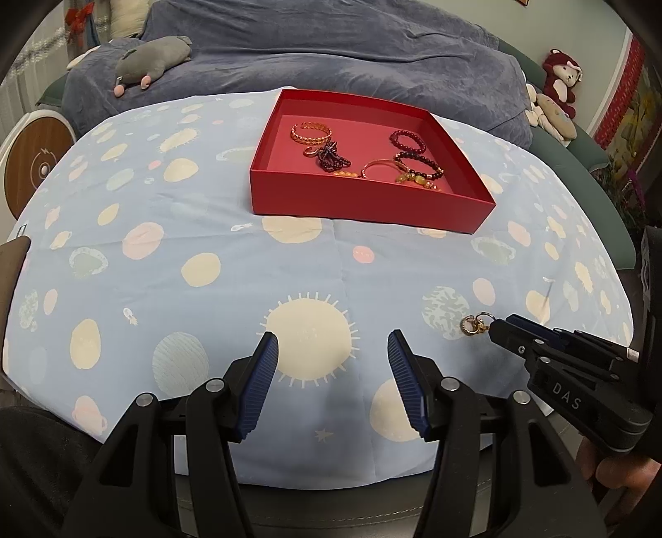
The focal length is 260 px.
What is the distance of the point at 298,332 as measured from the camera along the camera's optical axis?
0.576ft

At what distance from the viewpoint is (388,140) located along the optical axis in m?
0.347

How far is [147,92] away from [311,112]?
0.834 metres

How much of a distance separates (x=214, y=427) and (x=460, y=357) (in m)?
0.185

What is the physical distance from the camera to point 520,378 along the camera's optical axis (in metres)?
0.170

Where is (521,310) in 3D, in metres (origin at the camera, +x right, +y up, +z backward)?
(0.201, -0.044, -0.212)

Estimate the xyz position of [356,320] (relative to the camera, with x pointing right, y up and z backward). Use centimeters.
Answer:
(1.8, -3.9, -18.6)

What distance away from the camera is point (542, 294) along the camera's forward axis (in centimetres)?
22.9

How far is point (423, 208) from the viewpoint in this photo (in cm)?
22.6

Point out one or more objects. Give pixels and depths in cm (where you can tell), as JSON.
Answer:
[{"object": "grey plush toy", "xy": [153, 54]}, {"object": "blue cloth", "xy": [207, 265], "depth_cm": 19.3}, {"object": "blue-grey blanket", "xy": [331, 46]}]

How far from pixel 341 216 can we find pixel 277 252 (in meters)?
0.069

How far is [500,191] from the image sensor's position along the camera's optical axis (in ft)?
1.095

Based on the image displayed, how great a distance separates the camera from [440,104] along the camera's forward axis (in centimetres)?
79.9

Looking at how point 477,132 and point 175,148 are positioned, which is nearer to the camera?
point 175,148

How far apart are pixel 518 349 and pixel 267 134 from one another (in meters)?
0.299

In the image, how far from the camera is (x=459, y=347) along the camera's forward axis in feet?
0.601

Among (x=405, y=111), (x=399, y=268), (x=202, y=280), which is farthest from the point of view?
(x=405, y=111)
